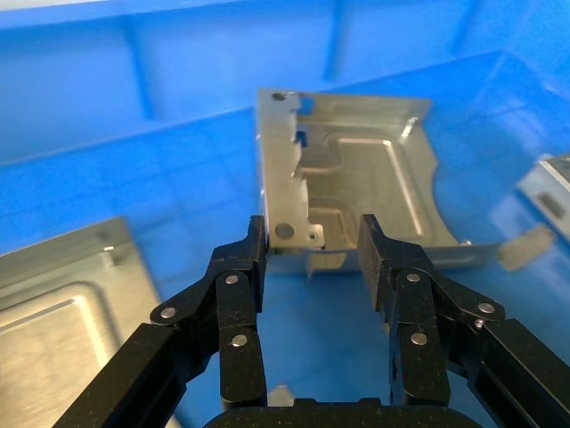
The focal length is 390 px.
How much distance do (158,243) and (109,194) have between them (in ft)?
0.131

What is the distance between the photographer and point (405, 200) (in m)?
0.214

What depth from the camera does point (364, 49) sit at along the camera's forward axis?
0.828 ft

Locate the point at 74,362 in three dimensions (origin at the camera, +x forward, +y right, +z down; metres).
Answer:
(0.155, -0.085, 0.060)

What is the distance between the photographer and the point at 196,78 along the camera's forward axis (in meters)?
0.216

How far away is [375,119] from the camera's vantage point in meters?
0.241

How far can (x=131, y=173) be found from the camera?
0.210m

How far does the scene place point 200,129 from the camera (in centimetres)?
23.3

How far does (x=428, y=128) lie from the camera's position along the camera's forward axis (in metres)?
0.255

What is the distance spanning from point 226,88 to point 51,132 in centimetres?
9.7

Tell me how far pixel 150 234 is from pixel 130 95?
0.077 metres

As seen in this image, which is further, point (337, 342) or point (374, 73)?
point (374, 73)

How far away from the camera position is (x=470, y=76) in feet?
0.964

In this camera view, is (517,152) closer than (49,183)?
No

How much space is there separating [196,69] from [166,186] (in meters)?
0.066

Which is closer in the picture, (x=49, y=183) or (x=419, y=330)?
(x=419, y=330)

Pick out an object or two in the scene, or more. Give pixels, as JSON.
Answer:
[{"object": "tilted bracket", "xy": [354, 177]}]

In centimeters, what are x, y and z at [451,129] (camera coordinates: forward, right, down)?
(25.7, 11.1, -5.6)
